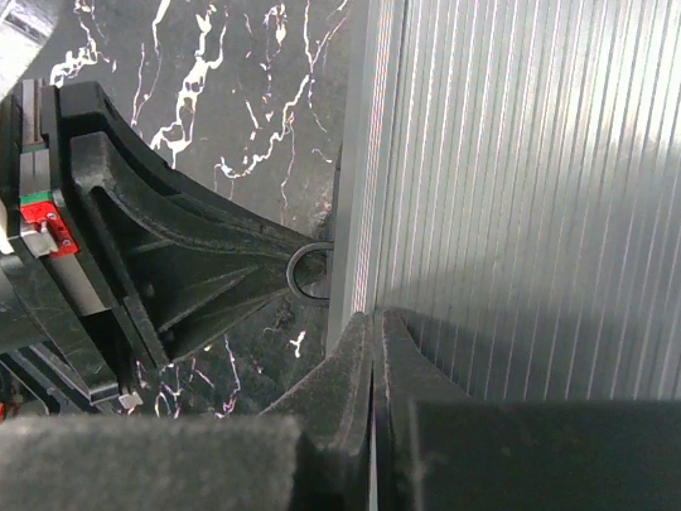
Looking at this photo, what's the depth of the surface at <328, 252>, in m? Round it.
Roughly 0.26 m
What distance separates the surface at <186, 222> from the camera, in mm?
Roughly 193 mm
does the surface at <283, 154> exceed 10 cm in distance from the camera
Yes
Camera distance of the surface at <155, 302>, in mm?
Roughly 208 mm
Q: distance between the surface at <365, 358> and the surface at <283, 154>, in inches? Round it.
Roughly 8 in
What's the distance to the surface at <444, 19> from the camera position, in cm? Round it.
Roughly 13 cm
